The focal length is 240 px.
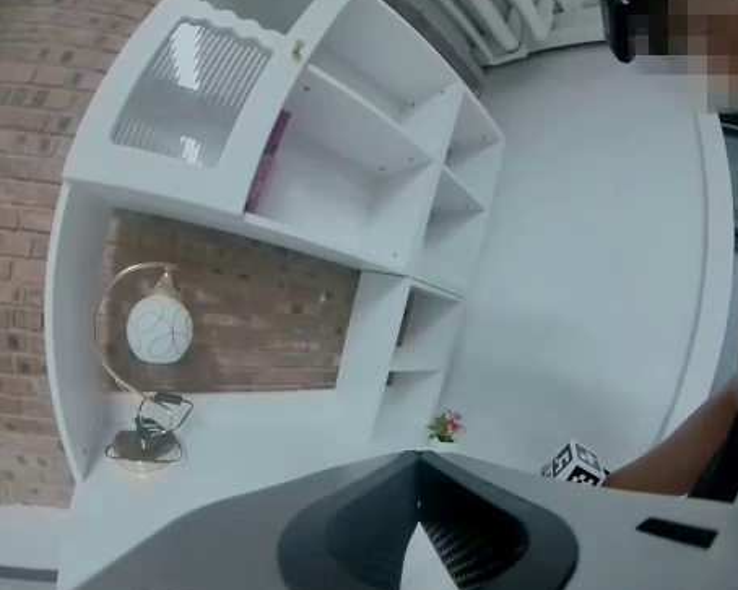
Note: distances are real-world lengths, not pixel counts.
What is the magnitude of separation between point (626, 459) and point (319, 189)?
1.284m

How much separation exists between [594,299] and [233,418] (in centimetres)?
120.4

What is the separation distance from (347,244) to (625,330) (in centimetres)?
95.1

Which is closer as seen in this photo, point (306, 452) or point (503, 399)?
point (306, 452)

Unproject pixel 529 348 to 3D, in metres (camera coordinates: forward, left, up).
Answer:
(0.756, -0.577, -0.187)

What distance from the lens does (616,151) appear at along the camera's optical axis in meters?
0.597

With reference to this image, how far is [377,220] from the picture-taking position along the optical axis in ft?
2.603

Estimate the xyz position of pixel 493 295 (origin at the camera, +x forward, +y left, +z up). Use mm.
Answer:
(914, -500, 9)

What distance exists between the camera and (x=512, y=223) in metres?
0.905

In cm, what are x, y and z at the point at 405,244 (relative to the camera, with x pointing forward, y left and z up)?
(67.5, -9.8, 14.1)

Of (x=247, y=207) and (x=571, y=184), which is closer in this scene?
(x=247, y=207)

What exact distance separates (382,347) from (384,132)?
57.4 cm

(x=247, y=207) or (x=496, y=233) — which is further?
(x=496, y=233)

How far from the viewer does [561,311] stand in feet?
2.270

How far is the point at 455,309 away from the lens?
833 mm

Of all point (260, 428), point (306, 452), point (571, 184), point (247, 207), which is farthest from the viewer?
point (571, 184)

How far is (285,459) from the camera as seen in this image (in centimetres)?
53.9

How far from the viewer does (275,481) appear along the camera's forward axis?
1.496 feet

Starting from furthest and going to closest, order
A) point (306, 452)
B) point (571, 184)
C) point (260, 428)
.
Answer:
point (571, 184)
point (260, 428)
point (306, 452)

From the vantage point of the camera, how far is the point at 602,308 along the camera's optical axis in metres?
0.586

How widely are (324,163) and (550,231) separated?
2.722ft

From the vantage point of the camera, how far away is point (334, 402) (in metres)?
0.833

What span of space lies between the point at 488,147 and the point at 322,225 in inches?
28.33
